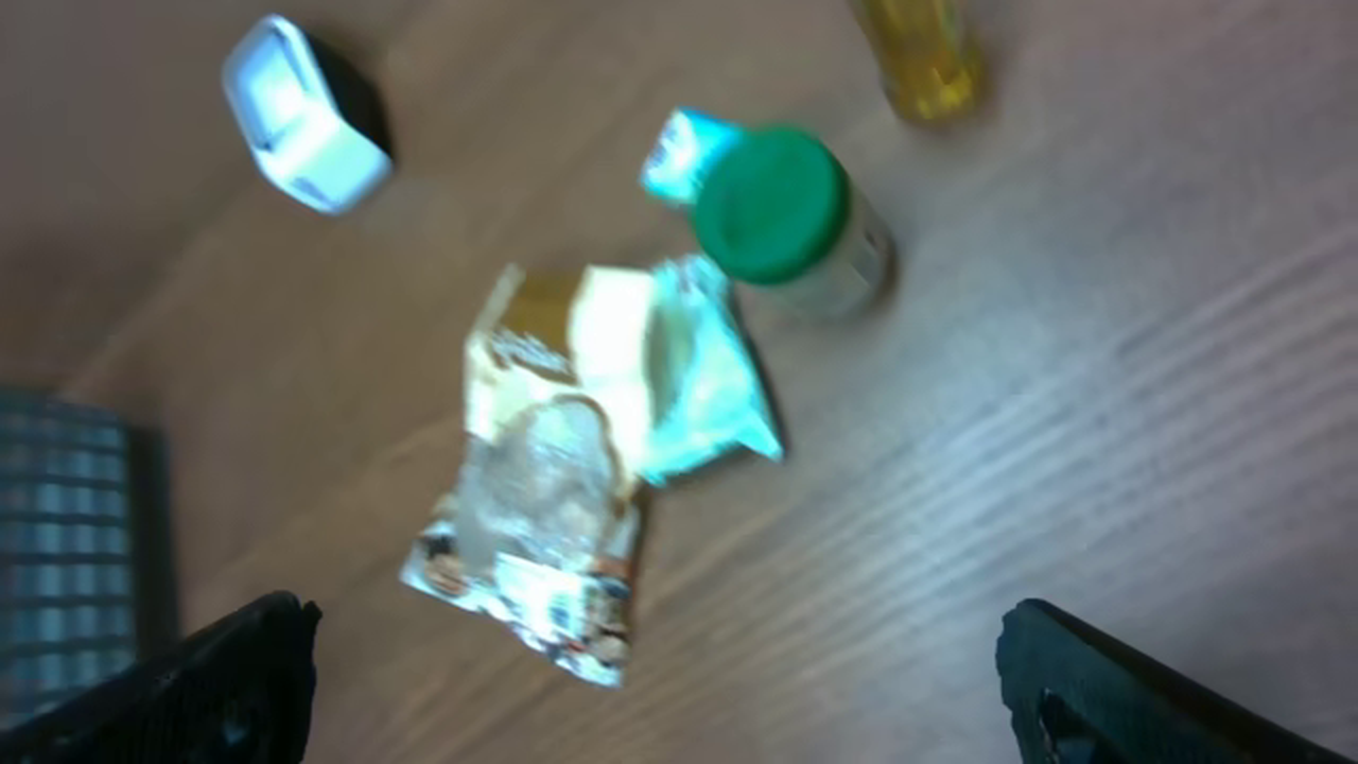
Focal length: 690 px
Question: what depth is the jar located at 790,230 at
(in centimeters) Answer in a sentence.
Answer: From the viewpoint of this photo, the jar located at 790,230 is 28 cm away.

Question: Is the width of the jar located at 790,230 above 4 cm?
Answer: Yes

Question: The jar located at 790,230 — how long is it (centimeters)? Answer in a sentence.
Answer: The span of the jar located at 790,230 along its longest direction is 10 cm.

